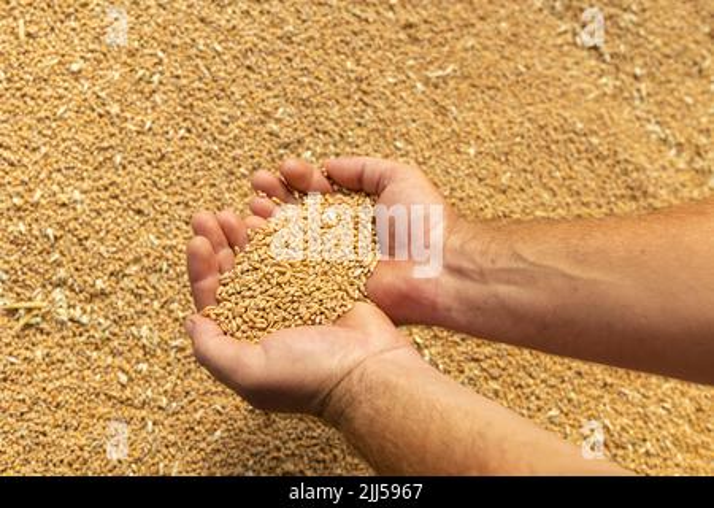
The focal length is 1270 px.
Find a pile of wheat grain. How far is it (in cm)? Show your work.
Position in the image: (300, 267)
Endpoints: (221, 327), (372, 211)
Size in the image = sqrt((372 - 221)^2 + (327 - 211)^2) = 190 px
True size: about 11.5 cm
Depth = focal length * true size / size in the image = 1270 * 11.5 / 190 = 76.9 cm
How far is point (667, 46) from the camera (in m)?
0.972
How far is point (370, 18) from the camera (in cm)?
91.8
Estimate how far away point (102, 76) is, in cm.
86.2
